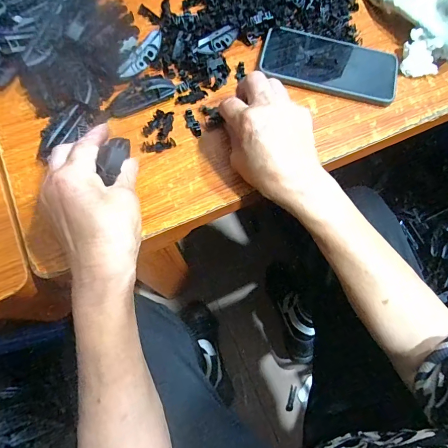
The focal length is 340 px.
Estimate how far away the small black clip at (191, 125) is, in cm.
37.9
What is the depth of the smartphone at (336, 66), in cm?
41.2
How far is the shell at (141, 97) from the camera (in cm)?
37.8
